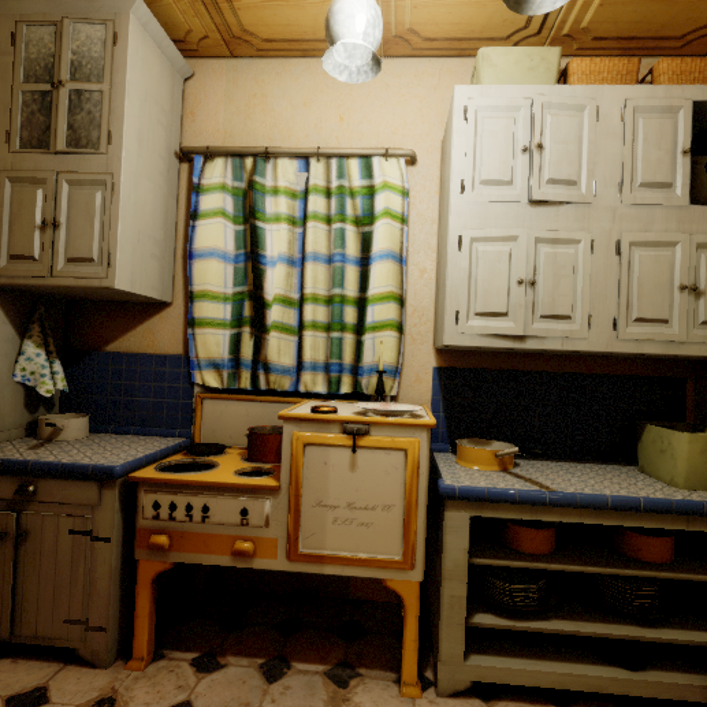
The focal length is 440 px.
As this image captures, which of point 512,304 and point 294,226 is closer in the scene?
point 512,304

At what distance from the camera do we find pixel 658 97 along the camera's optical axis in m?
1.77

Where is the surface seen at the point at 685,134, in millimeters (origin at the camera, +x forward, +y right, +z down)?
(1750, 1368, -901)

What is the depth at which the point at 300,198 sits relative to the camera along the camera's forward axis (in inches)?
93.5

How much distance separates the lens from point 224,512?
1.75 meters

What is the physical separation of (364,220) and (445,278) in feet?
2.06

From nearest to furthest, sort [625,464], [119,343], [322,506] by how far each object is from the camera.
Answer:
[322,506] < [625,464] < [119,343]

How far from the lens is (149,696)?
5.42 feet

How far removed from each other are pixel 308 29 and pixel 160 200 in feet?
3.74

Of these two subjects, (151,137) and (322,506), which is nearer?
(322,506)

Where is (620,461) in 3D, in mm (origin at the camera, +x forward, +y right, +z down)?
(2185, 1358, 549)

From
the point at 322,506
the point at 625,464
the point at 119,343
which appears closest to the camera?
the point at 322,506

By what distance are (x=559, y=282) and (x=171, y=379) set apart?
79.0 inches

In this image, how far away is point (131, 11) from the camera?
198cm

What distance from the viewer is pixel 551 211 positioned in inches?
71.1

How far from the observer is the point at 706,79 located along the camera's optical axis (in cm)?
185

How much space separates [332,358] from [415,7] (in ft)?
5.59

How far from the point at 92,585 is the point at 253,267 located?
5.11ft

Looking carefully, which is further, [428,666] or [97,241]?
[97,241]

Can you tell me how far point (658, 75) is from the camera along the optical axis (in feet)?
6.23

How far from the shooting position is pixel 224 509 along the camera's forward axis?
1752mm

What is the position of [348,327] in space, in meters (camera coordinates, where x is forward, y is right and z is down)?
(2.31, -0.03, -0.14)

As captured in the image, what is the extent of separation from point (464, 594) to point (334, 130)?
7.61 ft
